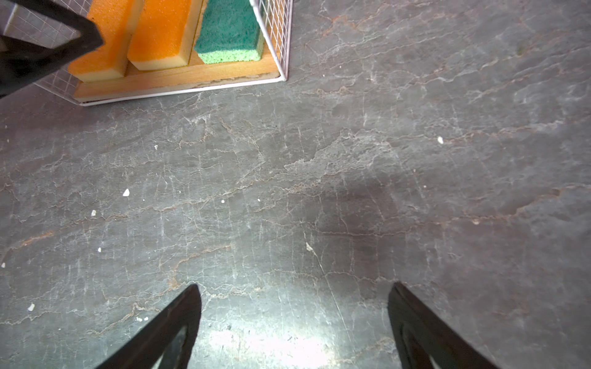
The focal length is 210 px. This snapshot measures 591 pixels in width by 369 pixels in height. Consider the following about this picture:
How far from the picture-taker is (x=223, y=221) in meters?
0.204

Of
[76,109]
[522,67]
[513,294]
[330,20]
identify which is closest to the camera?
[513,294]

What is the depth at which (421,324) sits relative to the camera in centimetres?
7.1

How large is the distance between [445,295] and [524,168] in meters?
0.107

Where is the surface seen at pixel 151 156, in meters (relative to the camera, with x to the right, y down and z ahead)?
(-0.164, -0.025, 0.243)

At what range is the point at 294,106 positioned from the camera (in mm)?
215

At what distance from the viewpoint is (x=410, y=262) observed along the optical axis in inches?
6.28

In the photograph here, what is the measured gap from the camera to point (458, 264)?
152 millimetres

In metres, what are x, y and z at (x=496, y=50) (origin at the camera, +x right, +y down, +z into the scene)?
(0.177, -0.105, 0.180)

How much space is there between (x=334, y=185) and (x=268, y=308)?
114mm

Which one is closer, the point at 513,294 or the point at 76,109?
the point at 513,294

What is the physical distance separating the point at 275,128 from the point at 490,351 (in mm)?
228

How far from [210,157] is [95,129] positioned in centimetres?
18.7

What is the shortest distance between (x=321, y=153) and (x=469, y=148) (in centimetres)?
11.9

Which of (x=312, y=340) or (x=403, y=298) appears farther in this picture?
(x=312, y=340)

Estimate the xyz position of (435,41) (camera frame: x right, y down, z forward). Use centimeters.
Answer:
(13.5, -12.2, 19.5)

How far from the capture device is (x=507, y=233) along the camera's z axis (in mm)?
150

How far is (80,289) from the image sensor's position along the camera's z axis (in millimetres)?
225

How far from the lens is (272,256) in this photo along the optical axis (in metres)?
0.185

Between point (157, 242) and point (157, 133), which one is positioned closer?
point (157, 242)

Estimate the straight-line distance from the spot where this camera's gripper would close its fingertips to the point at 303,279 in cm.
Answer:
8.6

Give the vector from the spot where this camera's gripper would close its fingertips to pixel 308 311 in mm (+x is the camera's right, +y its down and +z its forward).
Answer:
(15, 50, 74)

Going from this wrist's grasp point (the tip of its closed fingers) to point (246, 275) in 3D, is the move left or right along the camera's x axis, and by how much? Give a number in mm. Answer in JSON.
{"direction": "left", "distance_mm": 40}

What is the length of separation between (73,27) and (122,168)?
0.464ft

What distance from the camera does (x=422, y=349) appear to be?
0.256 ft

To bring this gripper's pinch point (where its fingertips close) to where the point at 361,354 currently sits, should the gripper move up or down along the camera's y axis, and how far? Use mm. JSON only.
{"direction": "down", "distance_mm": 71}

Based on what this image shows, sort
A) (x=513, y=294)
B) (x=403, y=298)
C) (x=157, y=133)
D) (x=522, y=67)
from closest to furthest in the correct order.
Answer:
1. (x=403, y=298)
2. (x=513, y=294)
3. (x=522, y=67)
4. (x=157, y=133)
